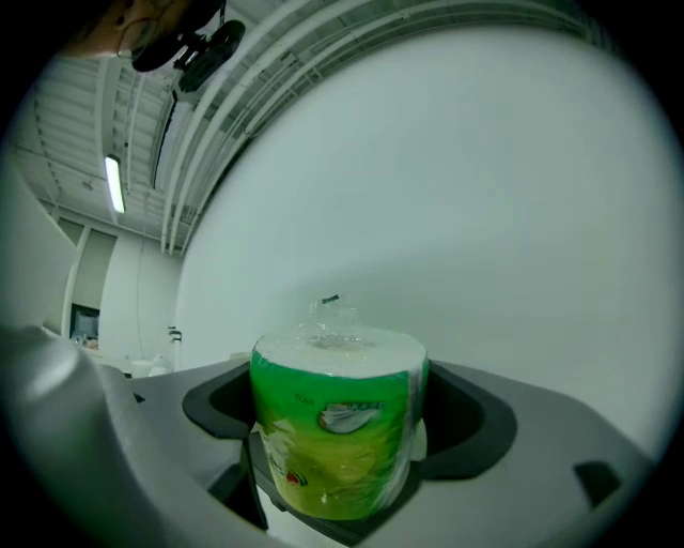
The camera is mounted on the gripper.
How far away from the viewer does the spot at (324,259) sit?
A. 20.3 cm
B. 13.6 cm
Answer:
A
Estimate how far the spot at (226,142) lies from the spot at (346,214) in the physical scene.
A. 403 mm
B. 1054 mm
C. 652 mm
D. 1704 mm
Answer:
D
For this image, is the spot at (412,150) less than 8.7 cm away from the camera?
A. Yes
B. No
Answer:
B
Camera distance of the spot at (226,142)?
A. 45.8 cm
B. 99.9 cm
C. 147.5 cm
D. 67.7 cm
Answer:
B
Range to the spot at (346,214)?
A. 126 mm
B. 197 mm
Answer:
B
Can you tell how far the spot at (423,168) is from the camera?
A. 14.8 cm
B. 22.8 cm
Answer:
A
